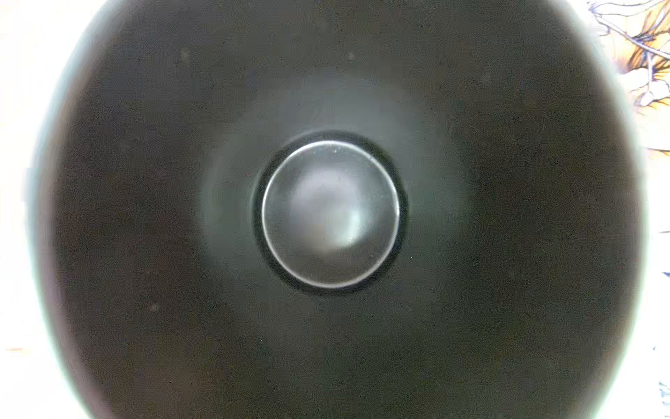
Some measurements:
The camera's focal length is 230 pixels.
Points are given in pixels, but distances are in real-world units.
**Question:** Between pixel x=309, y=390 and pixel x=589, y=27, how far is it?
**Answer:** Around 13.9 cm

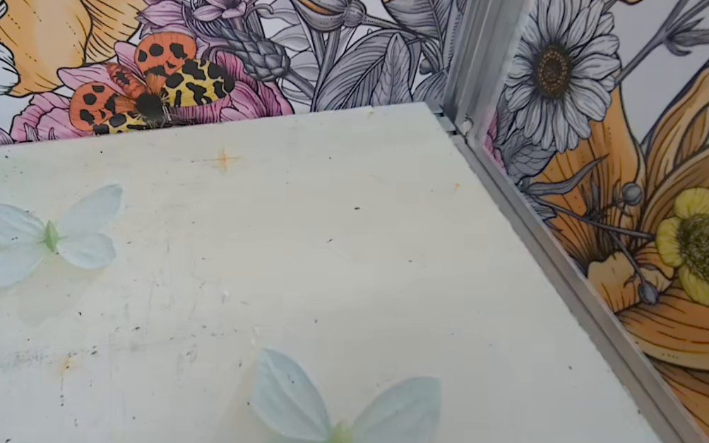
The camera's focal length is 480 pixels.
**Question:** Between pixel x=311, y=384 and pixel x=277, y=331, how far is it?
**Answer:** Around 3.7 cm

